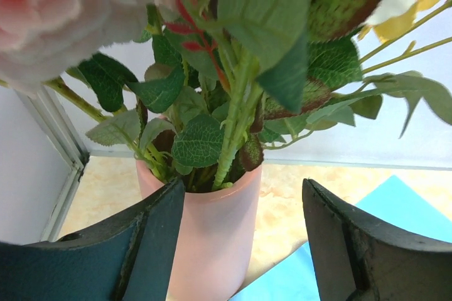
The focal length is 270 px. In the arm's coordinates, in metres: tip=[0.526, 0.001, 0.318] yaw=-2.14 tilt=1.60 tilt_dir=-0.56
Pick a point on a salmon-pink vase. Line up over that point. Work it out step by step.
Salmon-pink vase: at (216, 231)
Where the gripper would land: (242, 185)
Offset right in the picture ≈ -0.014 m
Offset up in the picture ≈ 0.003 m
Picture right, in the arm's axes = (cos(yaw), sin(yaw)) = (cos(-2.14), sin(-2.14)) = (-0.539, -0.842)
Picture up, in the arm's axes = (-sin(yaw), cos(yaw)) = (0.842, -0.539)
Move = offset right × picture right + offset up × picture up = -0.014 × (-0.539, -0.842) + 0.003 × (0.842, -0.539) = (0.010, 0.010) m
Goal = tip + move = (0.526, 0.001) + (0.010, 0.010) = (0.536, 0.011) m
Distance to move = √(0.010² + 0.010²) = 0.014 m
Lined up already (within 0.02 m)? 0.014 < 0.02, so yes
